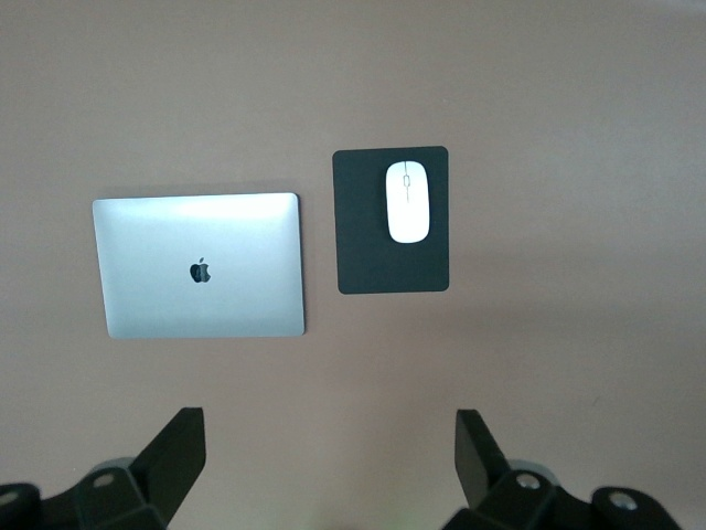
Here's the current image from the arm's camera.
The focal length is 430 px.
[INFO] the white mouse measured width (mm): 57
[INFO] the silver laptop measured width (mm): 210
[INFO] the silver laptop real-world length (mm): 302
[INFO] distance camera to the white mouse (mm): 591
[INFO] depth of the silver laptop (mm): 631
